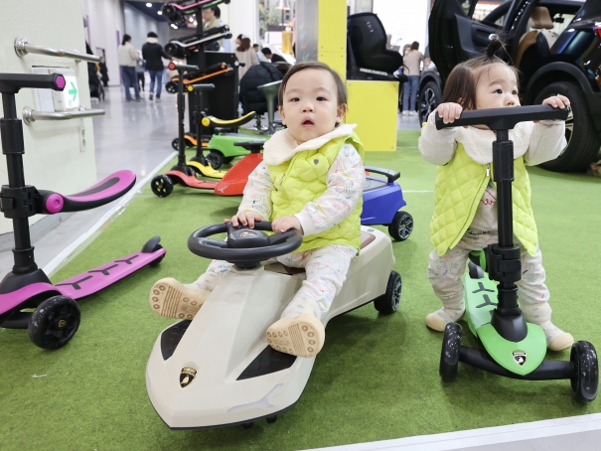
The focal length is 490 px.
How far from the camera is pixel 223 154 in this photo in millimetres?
4909

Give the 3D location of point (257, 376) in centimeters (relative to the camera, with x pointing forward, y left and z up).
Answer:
(114, 10, -35)

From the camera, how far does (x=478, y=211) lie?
5.34 feet

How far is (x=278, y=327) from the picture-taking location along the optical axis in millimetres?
1181

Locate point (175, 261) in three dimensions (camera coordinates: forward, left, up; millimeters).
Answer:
(2413, 616, -178)

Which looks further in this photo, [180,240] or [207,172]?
[207,172]

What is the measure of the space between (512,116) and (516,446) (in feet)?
2.69

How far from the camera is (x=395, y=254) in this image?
256 centimetres

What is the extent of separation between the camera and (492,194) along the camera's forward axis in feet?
5.25

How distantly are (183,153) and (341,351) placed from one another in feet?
8.75

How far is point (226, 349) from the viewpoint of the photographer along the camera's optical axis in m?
1.15

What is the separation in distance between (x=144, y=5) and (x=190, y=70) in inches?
1103

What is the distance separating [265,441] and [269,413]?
0.13 metres

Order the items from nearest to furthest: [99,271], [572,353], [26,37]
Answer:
[572,353] < [99,271] < [26,37]

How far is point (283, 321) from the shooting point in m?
1.20

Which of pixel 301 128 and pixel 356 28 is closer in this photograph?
pixel 301 128

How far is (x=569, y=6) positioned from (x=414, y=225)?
3.95 meters

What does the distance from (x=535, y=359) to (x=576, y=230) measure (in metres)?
1.90

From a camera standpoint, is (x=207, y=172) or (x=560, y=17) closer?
(x=207, y=172)

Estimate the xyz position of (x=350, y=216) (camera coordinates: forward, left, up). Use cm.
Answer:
(161, -16, 3)

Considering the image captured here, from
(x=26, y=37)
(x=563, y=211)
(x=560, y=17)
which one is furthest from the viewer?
(x=560, y=17)

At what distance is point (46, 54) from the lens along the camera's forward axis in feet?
8.03

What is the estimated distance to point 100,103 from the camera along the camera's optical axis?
12.3 meters
